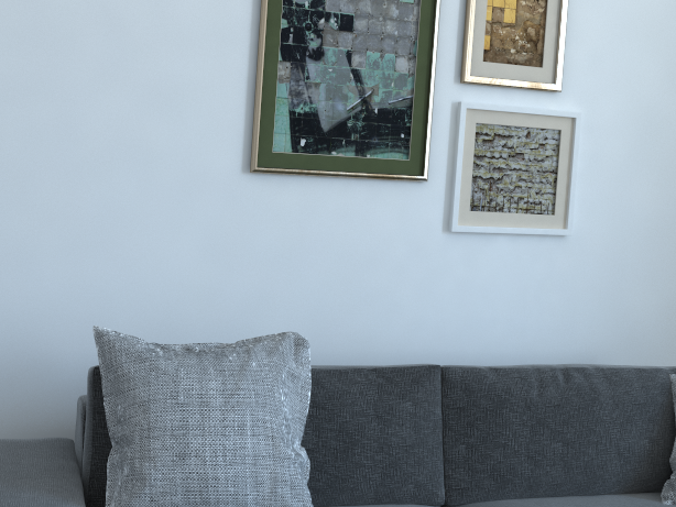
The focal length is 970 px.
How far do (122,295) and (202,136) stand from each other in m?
0.50

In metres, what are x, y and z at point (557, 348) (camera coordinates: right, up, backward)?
(0.72, -0.31, -3.22)

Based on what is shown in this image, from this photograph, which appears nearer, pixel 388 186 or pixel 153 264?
pixel 153 264

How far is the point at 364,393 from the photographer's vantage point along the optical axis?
8.56 ft

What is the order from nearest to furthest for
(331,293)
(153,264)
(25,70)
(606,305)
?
1. (25,70)
2. (153,264)
3. (331,293)
4. (606,305)

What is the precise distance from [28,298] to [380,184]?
107 centimetres

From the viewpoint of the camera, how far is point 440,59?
2.97 m

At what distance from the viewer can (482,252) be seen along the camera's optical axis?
3.09 metres

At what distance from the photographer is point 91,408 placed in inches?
94.8

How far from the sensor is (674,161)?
328 cm

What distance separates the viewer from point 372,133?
2.93 meters

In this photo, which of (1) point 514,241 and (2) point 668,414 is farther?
(1) point 514,241

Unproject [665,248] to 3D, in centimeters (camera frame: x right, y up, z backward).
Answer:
(112, 2, -331)

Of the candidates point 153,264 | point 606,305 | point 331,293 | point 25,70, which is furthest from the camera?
point 606,305

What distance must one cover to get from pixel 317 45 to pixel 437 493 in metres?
1.32

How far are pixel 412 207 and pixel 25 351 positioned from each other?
1205mm

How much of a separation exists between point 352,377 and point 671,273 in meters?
1.34

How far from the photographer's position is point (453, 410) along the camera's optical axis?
2700mm

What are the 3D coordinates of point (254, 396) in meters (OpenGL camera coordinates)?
(-0.19, -0.33, -2.28)

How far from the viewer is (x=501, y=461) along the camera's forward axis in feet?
8.86

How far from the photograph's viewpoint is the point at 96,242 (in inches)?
107

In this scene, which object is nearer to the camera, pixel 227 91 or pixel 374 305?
pixel 227 91

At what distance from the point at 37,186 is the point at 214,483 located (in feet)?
3.31
